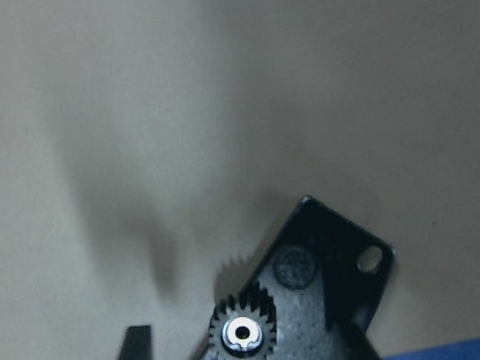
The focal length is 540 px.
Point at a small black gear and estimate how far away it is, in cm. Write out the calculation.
Position in the image: (241, 331)
Edges: (210, 322), (275, 322)
Span in the image = 275 - 210 = 65 px
Real span ≈ 2.2 cm
Depth = focal length × real span / span in the image = 540 × 2.2 / 65 = 18.3 cm
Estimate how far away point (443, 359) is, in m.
0.190
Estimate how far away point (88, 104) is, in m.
0.189
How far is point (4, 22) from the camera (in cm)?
18.7
